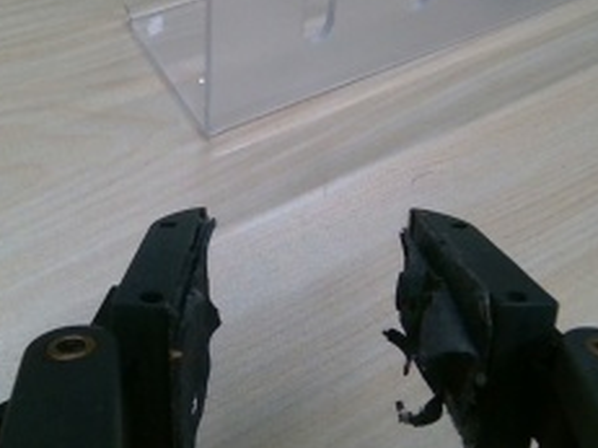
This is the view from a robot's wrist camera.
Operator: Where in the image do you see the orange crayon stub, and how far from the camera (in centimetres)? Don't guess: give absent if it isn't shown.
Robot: absent
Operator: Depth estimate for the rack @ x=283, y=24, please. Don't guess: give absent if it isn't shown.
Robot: 15.5 cm or so.
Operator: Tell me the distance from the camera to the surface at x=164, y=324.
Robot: It's roughly 7.3 cm from the lens.
